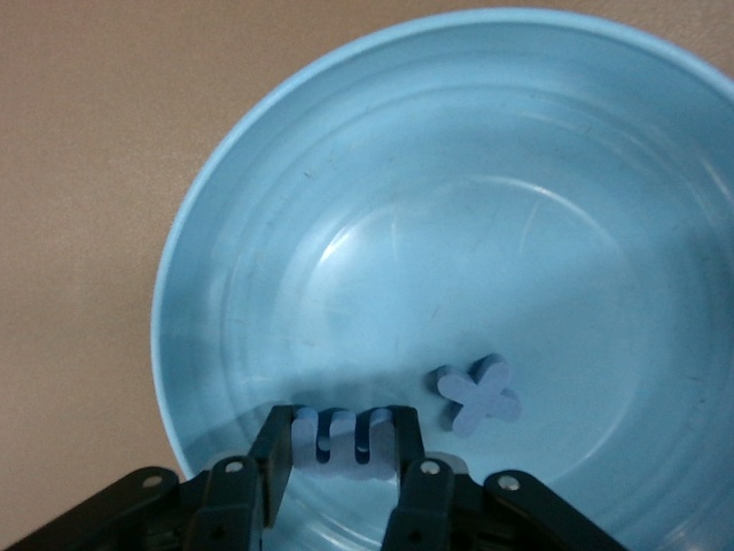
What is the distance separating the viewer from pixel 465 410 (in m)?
0.149

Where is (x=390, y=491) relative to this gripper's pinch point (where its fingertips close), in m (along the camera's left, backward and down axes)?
(-0.018, -0.002, 0.017)

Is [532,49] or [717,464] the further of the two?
[717,464]

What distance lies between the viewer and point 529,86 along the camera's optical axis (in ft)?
0.412

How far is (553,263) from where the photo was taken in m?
0.144

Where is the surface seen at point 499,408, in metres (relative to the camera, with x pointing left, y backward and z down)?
(-0.043, -0.148, 0.043)

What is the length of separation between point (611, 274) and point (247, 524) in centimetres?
12.7

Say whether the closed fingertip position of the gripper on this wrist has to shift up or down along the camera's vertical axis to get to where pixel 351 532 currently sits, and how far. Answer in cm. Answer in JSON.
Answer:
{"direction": "down", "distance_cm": 3.3}

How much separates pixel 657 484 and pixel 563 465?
1.20 inches

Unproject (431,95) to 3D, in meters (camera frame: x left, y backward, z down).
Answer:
(-0.018, -0.130, -0.054)

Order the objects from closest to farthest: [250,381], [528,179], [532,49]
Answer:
[532,49] < [528,179] < [250,381]

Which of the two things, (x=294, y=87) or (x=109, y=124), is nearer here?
(x=294, y=87)

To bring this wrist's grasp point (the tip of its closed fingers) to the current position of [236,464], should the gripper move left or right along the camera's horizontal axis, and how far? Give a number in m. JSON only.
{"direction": "left", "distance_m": 0.025}

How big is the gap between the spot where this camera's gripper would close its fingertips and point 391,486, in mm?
24

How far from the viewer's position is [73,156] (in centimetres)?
15.2

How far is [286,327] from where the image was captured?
0.155 meters

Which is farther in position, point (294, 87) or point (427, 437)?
point (427, 437)

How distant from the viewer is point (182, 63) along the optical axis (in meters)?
0.143

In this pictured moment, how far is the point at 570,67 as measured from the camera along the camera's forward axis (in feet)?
0.386

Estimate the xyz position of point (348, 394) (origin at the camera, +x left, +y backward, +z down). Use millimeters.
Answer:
(8, -159, 41)

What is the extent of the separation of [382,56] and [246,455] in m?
0.115

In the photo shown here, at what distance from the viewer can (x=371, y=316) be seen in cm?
15.2

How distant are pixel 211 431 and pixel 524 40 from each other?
0.152 meters

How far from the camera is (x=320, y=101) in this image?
125 millimetres

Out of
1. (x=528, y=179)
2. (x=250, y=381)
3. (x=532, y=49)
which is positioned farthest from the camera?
(x=250, y=381)

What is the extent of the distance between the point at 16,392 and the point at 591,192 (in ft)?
0.733

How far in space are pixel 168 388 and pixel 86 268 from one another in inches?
2.32
